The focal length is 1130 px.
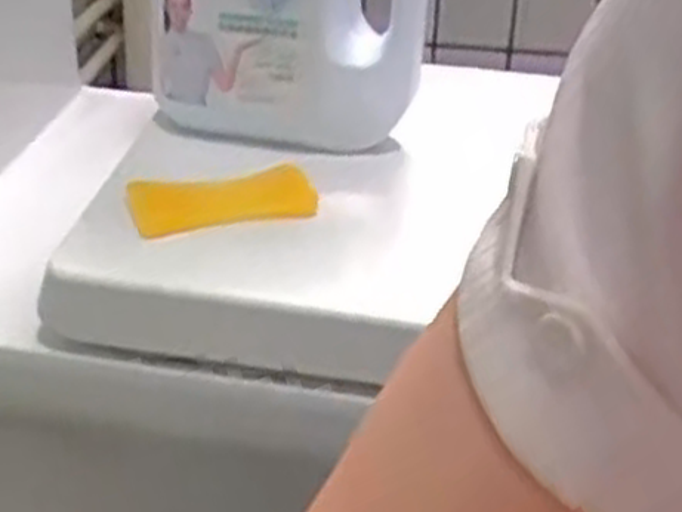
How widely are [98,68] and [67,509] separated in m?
0.780

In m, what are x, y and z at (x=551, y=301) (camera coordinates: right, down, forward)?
(0.044, 0.009, 0.243)

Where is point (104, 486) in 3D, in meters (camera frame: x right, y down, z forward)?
(-0.146, 0.142, 0.693)

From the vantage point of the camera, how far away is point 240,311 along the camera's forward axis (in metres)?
0.584

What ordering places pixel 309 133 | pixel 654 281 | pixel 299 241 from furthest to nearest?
pixel 309 133
pixel 299 241
pixel 654 281

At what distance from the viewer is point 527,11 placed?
4.545 feet

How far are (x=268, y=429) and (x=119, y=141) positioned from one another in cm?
33.7

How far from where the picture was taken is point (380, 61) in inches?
27.12

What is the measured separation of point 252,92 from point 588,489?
0.484 meters

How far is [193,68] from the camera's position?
69.7 cm

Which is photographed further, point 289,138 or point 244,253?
point 289,138

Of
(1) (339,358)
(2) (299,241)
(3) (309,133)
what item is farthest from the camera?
(3) (309,133)

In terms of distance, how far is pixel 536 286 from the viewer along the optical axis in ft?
0.821

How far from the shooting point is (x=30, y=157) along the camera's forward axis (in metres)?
0.805

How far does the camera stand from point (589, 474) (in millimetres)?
245

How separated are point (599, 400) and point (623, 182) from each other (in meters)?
0.045

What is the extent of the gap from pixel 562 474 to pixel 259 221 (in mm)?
410

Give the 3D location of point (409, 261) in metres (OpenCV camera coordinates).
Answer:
(0.039, 0.003, 0.669)

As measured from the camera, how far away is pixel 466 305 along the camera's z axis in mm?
268

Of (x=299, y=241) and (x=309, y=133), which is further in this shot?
(x=309, y=133)

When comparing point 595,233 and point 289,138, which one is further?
point 289,138

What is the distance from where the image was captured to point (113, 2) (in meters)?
1.496

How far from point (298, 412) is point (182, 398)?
0.065 m
